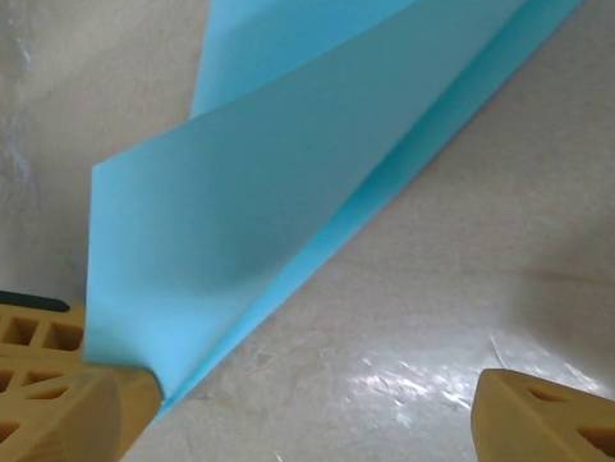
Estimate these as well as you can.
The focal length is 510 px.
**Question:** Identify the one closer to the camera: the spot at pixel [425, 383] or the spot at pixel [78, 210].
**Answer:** spot at pixel [425, 383]

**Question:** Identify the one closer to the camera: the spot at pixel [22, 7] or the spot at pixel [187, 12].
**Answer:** spot at pixel [187, 12]

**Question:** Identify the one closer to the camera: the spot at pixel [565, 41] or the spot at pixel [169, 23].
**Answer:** spot at pixel [565, 41]

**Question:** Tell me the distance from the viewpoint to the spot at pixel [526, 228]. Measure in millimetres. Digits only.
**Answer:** 102

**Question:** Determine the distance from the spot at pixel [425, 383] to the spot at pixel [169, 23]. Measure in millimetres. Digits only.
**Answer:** 115

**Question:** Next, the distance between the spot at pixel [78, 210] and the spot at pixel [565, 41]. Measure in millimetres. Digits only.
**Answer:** 157

